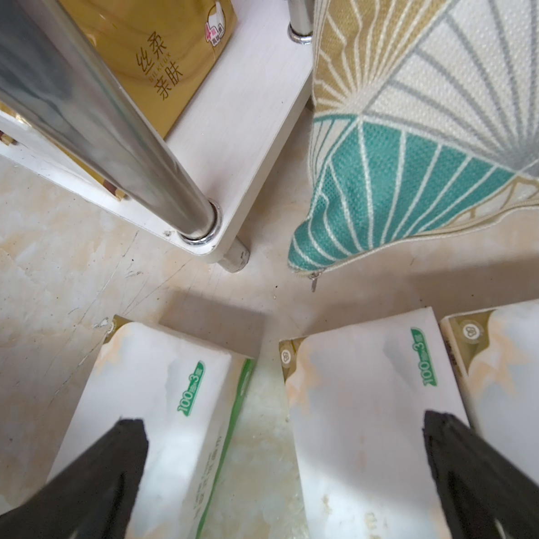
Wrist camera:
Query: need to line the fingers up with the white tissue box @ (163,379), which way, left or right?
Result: For the white tissue box @ (163,379), it's left.
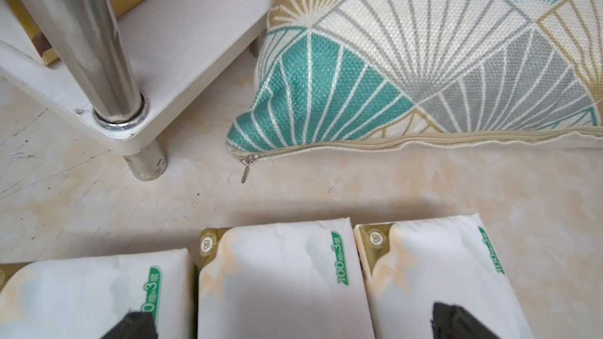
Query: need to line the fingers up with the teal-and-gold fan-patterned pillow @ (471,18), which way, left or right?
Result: For the teal-and-gold fan-patterned pillow, it's right.
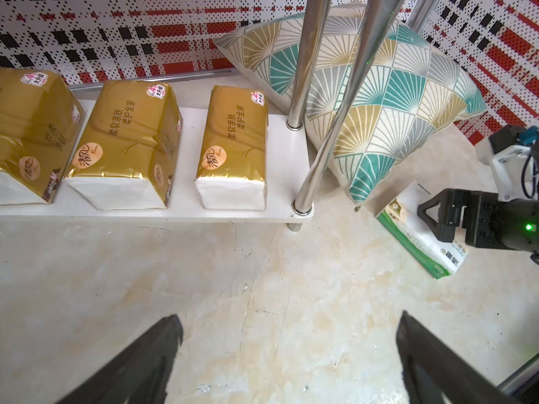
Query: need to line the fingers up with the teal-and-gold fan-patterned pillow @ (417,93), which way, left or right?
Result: For the teal-and-gold fan-patterned pillow, it's right.
